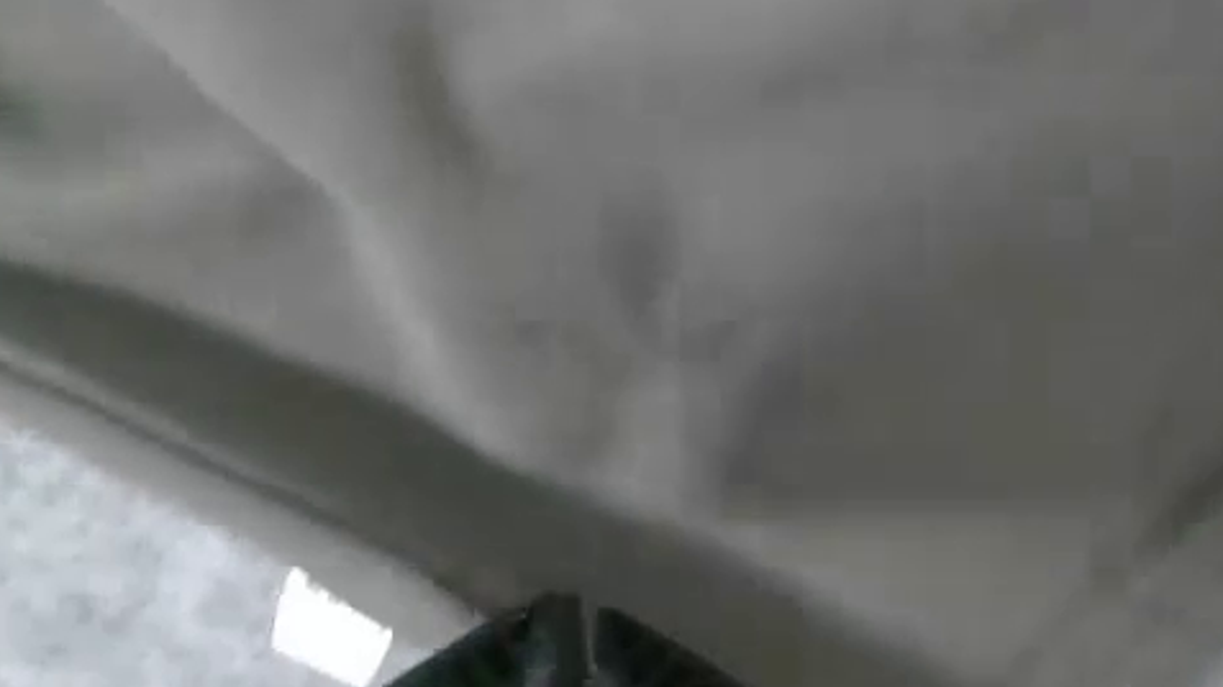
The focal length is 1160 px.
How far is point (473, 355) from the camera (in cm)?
13.7
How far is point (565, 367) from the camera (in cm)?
13.7
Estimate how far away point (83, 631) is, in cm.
17.2
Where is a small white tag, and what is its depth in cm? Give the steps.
Position in the image: (334, 631)
Endpoints: (277, 603), (376, 668)
Size in the image = sqrt((376 - 277)^2 + (668 - 603)^2) = 118 px
Actual size: about 1.7 cm
Depth = focal length * actual size / size in the image = 1160 * 1.7 / 118 = 16.7 cm
